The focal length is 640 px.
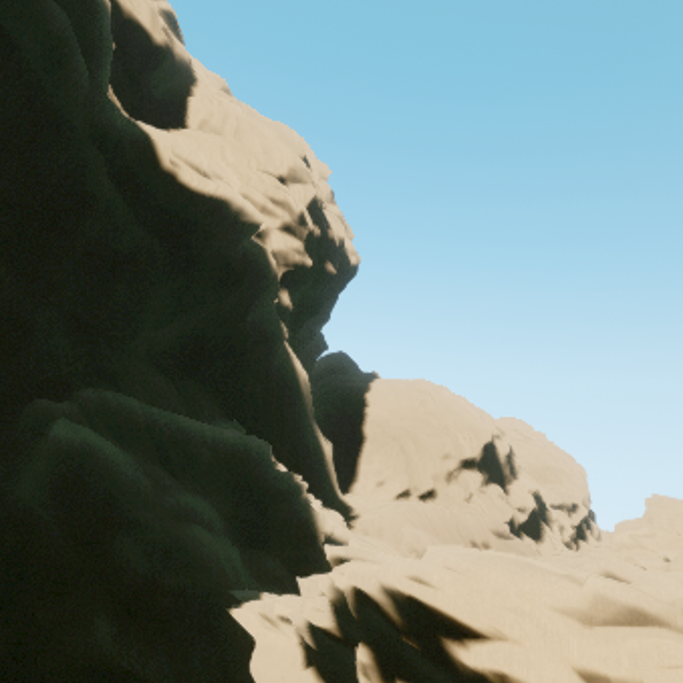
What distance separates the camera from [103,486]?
1567 cm

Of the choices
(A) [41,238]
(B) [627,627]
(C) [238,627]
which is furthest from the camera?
(A) [41,238]

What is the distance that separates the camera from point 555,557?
81.1 ft

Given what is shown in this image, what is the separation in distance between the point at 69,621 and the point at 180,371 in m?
17.4

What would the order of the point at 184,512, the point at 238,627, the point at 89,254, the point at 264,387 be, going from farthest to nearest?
the point at 264,387, the point at 89,254, the point at 184,512, the point at 238,627

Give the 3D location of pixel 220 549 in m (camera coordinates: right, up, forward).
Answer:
(-3.33, -5.28, 18.11)

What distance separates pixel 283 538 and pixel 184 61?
42.9 metres

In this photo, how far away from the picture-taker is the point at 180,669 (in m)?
14.5

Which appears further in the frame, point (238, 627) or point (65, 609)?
point (238, 627)

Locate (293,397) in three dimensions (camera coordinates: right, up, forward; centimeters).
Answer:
(-323, -312, 4088)

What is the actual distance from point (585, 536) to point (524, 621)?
67697 millimetres

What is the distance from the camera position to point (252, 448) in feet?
86.2

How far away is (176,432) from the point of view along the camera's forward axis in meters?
22.4

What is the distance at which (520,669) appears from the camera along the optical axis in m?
7.78

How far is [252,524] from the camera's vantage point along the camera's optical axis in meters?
24.5

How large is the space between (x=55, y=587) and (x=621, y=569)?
40.0 ft

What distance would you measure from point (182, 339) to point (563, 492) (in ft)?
162

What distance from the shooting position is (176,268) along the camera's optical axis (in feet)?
95.5

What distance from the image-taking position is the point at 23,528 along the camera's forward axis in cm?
1598

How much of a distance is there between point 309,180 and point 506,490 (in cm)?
3032

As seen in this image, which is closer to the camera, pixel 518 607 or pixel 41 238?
pixel 518 607

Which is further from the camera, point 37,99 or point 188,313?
point 188,313

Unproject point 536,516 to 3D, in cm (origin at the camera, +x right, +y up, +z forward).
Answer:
(1617, -1414, 6118)
